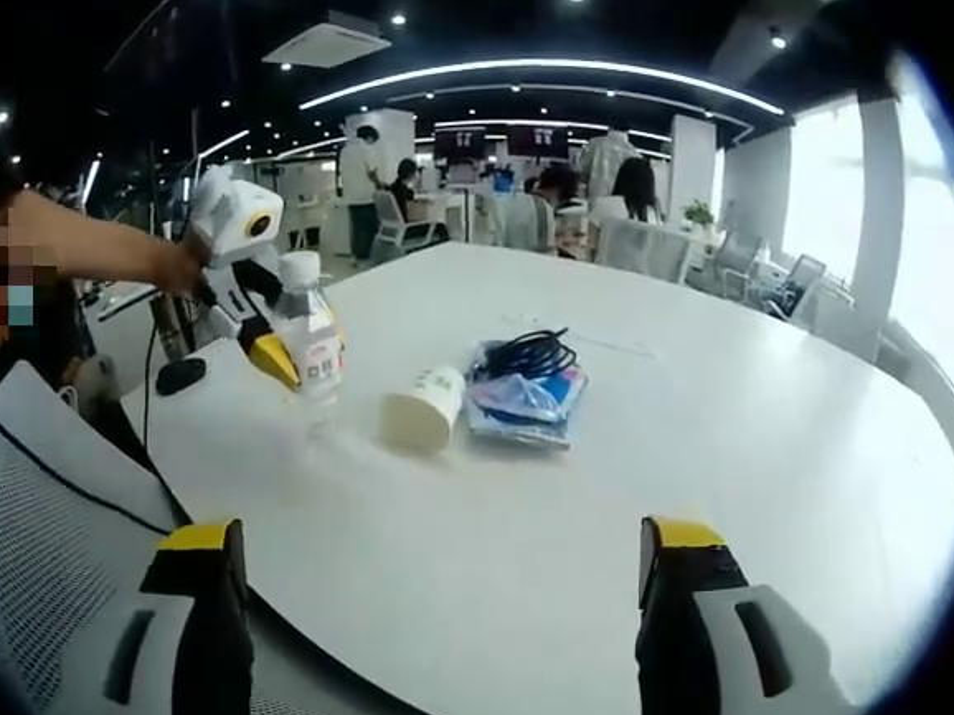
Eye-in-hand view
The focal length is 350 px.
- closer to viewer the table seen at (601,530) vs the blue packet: table
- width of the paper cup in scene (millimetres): 69
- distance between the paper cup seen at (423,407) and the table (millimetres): 196
